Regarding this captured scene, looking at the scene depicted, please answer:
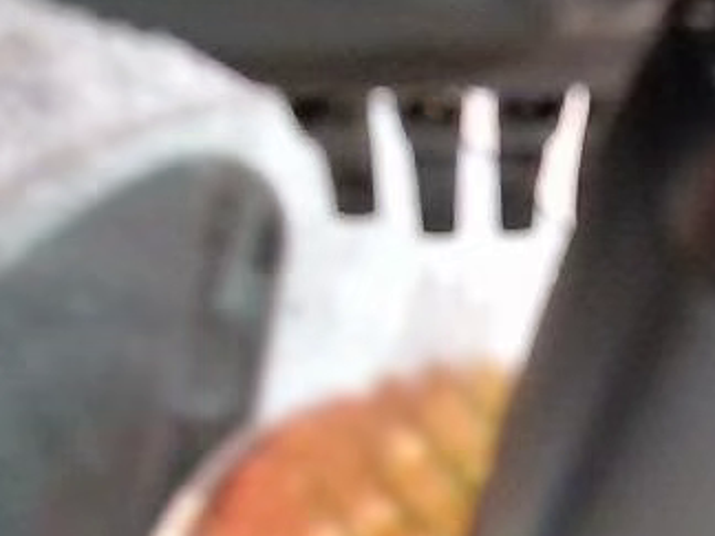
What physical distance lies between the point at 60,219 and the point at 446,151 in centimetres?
13.2

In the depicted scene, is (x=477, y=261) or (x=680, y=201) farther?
(x=477, y=261)

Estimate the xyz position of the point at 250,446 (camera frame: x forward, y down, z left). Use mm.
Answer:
(208, 54, 31)

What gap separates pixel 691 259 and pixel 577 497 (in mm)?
26

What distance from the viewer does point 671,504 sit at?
0.056 meters

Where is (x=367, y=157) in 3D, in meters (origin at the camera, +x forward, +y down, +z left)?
(0.134, -0.022, -0.002)

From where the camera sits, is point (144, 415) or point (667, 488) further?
point (144, 415)

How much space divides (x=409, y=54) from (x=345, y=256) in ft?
0.728

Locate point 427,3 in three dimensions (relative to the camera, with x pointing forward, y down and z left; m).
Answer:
(0.057, -0.022, -0.006)

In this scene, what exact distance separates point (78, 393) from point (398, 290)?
0.140 m

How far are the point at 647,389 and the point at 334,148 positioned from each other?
0.089m

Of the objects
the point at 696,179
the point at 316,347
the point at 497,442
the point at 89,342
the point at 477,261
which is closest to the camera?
the point at 696,179

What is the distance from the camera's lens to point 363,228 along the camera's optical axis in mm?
299

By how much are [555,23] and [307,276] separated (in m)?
0.217

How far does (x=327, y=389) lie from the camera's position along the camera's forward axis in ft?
0.857

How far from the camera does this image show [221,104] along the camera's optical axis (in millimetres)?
264

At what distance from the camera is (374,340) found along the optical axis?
286mm

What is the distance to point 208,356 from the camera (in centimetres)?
23.5

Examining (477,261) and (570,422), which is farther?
(477,261)

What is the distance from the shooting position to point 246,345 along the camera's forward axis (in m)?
0.245

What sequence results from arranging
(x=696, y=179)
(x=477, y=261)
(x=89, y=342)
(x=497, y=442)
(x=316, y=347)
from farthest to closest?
(x=477, y=261) > (x=316, y=347) > (x=89, y=342) > (x=497, y=442) > (x=696, y=179)

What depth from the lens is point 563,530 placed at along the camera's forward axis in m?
0.061

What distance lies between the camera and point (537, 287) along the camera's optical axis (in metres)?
0.384
